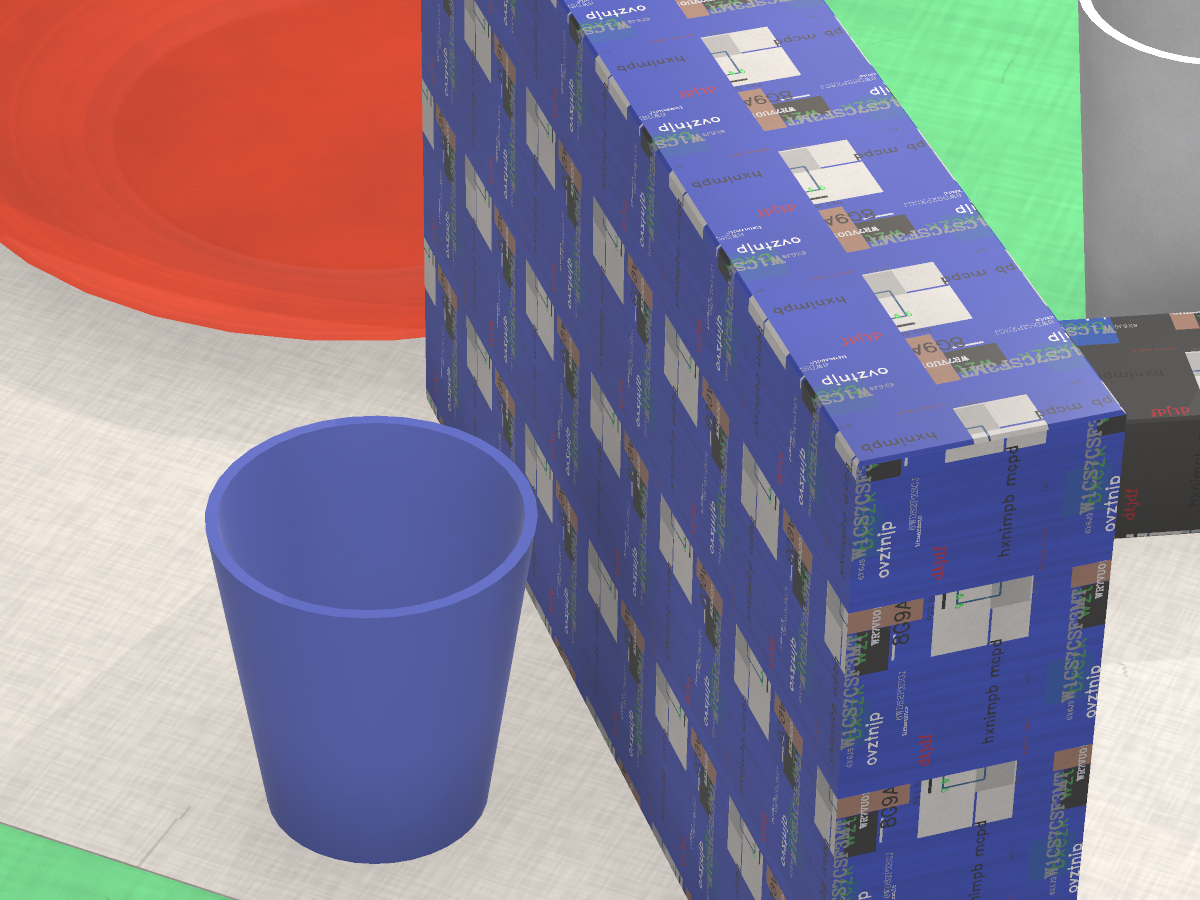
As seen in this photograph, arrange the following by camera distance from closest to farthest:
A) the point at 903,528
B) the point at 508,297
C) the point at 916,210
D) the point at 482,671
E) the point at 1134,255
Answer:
1. the point at 903,528
2. the point at 916,210
3. the point at 482,671
4. the point at 508,297
5. the point at 1134,255

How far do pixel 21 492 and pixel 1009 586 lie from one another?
0.366 meters

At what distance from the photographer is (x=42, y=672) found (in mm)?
1133

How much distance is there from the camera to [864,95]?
996 mm

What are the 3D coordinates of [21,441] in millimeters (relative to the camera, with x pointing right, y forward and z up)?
(-158, 1212, 2)

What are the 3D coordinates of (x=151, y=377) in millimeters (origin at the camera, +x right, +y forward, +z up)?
(-125, 1237, 20)

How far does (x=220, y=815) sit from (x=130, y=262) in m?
0.226

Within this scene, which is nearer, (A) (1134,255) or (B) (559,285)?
(B) (559,285)

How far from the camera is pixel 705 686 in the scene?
3.339ft

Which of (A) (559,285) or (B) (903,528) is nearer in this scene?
(B) (903,528)

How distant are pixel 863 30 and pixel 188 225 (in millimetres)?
236

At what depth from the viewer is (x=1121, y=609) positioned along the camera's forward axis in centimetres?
115.9

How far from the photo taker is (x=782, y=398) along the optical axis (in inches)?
36.36

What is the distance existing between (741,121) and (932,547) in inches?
5.09

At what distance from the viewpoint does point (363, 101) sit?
1.346m

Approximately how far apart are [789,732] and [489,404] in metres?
0.225

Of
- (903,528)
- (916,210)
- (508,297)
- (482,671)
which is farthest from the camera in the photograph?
(508,297)

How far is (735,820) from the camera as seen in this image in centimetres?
101.4

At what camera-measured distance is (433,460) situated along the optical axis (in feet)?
3.536

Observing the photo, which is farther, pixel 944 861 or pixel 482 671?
pixel 482 671

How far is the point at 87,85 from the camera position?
52.96 inches

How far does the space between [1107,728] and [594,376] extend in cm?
16.8

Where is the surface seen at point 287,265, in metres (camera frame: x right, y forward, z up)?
(-0.090, 1.275, 0.053)
